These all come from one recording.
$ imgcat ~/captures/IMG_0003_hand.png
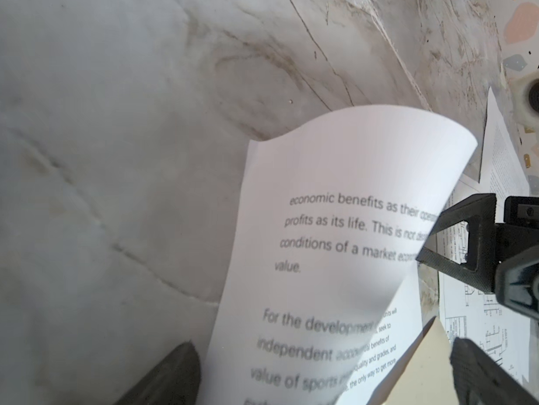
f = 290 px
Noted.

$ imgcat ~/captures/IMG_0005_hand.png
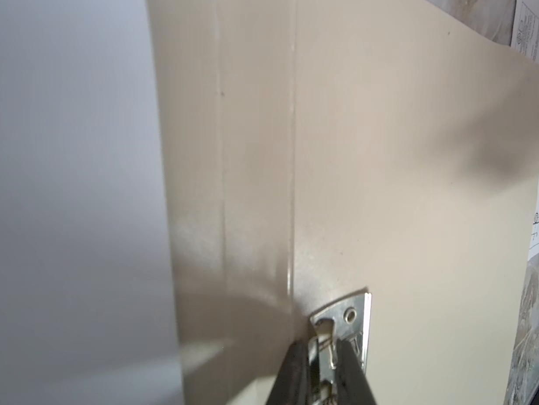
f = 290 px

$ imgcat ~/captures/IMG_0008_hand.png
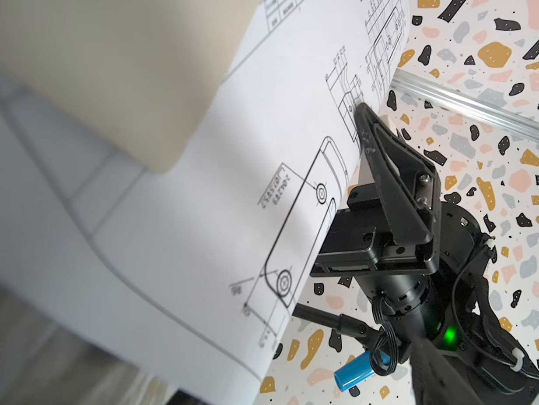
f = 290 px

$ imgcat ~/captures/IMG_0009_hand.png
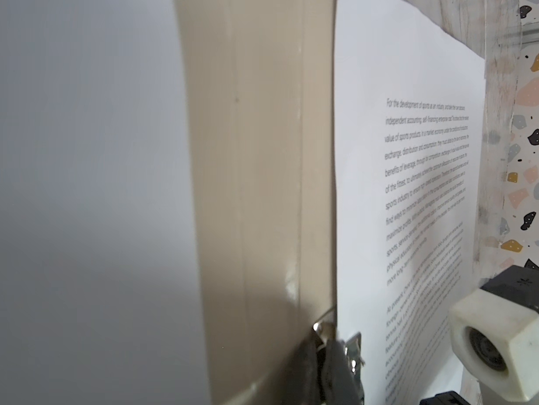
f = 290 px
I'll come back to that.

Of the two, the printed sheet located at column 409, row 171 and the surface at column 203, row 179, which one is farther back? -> the printed sheet located at column 409, row 171
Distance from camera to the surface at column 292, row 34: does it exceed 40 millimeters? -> yes
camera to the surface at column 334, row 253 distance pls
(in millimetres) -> 101 millimeters
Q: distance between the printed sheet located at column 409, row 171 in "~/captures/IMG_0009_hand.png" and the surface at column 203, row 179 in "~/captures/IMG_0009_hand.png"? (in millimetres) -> 109 millimeters
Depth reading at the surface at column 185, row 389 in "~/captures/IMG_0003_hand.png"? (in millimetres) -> 95 millimeters
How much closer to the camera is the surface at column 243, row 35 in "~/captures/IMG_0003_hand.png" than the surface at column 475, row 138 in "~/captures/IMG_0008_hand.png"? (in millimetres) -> 499 millimeters
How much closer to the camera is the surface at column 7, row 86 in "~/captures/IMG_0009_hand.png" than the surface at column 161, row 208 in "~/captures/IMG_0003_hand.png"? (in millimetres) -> 60 millimeters
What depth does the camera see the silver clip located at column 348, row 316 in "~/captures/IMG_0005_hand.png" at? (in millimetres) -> 108 millimeters
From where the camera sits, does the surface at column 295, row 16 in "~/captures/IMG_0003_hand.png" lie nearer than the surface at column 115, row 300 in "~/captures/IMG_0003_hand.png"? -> no
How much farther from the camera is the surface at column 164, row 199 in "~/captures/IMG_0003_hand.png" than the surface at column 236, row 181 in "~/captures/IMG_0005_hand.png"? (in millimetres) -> 28 millimeters
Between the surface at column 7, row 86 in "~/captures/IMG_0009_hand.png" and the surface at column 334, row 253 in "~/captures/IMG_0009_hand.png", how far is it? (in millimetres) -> 85 millimeters
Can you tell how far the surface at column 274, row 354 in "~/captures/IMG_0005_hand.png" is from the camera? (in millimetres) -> 96 millimeters
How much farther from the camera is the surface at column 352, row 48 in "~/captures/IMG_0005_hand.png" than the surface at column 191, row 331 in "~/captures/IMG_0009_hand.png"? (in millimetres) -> 22 millimeters
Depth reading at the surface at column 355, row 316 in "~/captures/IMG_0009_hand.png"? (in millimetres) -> 115 millimeters
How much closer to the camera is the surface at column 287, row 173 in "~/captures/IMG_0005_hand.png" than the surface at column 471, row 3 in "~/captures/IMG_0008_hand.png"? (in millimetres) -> 369 millimeters
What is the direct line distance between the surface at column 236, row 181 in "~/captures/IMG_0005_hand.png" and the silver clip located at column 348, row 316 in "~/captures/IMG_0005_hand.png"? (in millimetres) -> 66 millimeters
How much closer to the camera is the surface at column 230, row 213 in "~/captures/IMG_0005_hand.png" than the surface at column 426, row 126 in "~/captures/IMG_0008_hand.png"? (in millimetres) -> 556 millimeters
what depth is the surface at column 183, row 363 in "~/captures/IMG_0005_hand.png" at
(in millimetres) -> 83 millimeters
